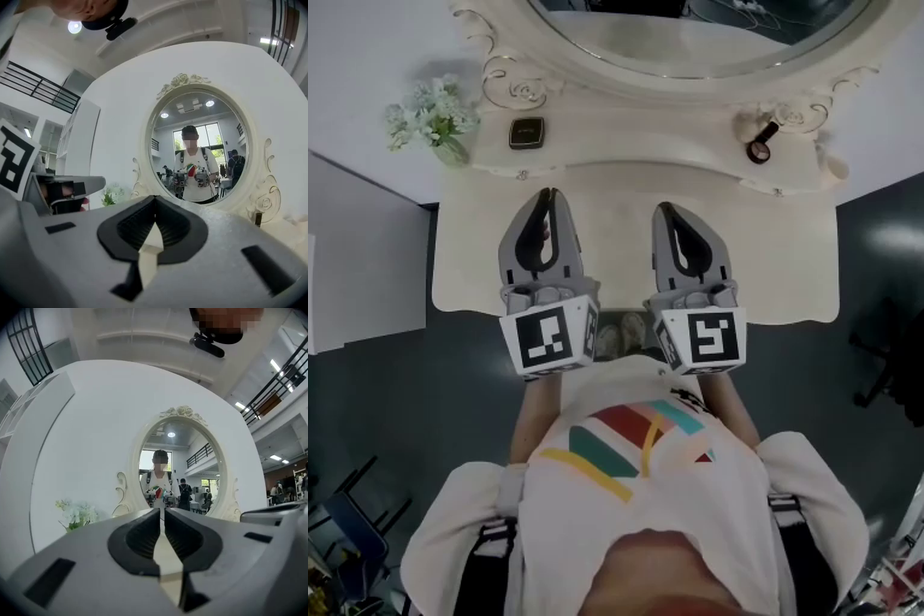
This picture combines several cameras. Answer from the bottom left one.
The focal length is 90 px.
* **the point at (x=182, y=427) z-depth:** 51.7 cm
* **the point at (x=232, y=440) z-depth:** 51.8 cm
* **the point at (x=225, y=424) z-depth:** 57.5 cm
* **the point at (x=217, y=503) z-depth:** 36.8 cm
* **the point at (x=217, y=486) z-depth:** 40.8 cm
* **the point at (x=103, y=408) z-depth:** 51.2 cm
